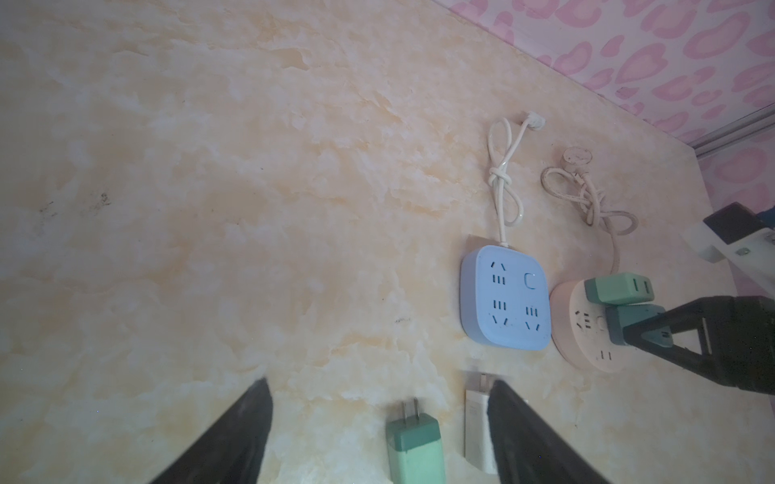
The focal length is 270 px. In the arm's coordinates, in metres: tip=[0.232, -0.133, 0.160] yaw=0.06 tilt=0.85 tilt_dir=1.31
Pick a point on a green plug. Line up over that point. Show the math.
Green plug: pixel (415, 452)
Going straight down, the gripper lands at: (311, 365)
Gap right in the picture ~ 0.083 m
Gap up in the picture ~ -0.061 m
Picture right, in the arm's axes = (cos(yaw), sin(yaw)) = (cos(0.06), sin(0.06)) = (0.998, 0.060)
Picture up, in the arm's axes = (-sin(yaw), cos(yaw)) = (-0.060, 0.998)
Move = gap right * picture right + gap up * picture up = 0.083 * (0.998, 0.060) + (-0.061) * (-0.060, 0.998) = (0.086, -0.056) m
New position = tip + move = (0.232, -0.133) + (0.086, -0.056) = (0.318, -0.189) m
Length of the move = sqrt(0.086**2 + (-0.056)**2) = 0.103 m
Lined up to begin with (within 0.02 m)? 0.103 >= 0.02, so no
